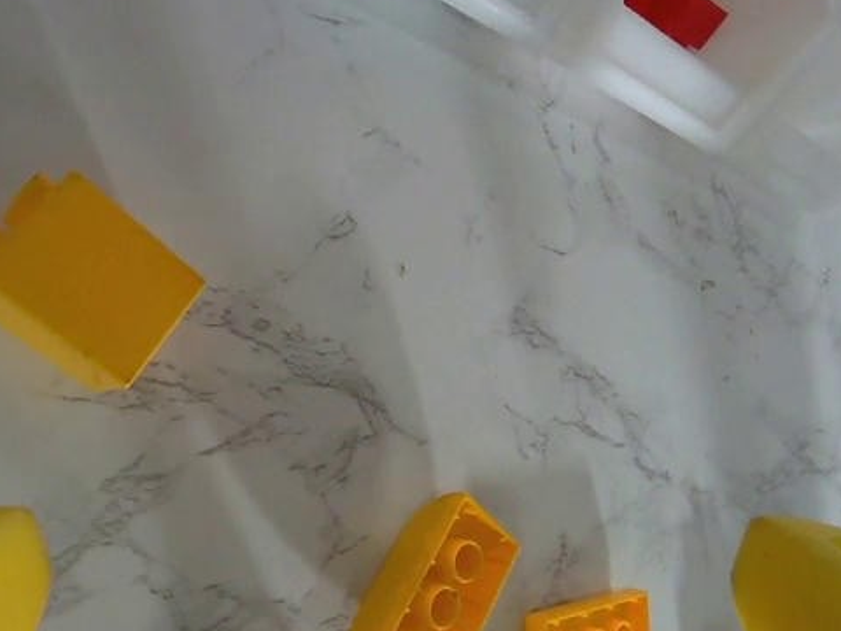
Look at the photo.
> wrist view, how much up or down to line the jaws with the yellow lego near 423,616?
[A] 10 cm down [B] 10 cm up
[A] 10 cm down
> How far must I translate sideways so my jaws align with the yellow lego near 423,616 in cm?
1 cm to the right
